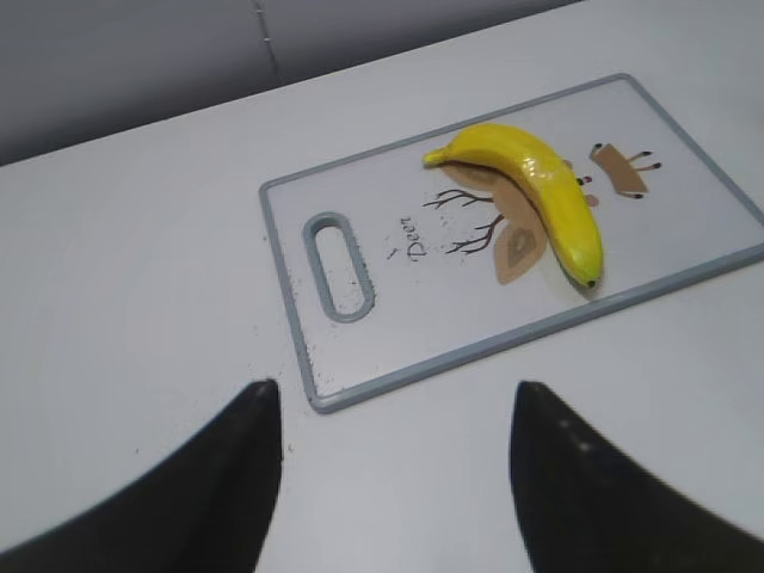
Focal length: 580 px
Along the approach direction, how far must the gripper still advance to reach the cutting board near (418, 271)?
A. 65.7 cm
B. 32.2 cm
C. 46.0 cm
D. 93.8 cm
B
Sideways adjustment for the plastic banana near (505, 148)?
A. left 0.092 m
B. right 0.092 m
B
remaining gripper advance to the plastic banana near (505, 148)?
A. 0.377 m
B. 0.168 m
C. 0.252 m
A
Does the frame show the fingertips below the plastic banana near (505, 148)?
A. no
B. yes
B
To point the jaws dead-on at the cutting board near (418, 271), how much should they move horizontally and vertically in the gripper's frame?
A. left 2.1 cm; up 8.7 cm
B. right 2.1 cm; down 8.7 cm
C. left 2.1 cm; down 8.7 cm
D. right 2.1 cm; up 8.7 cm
B
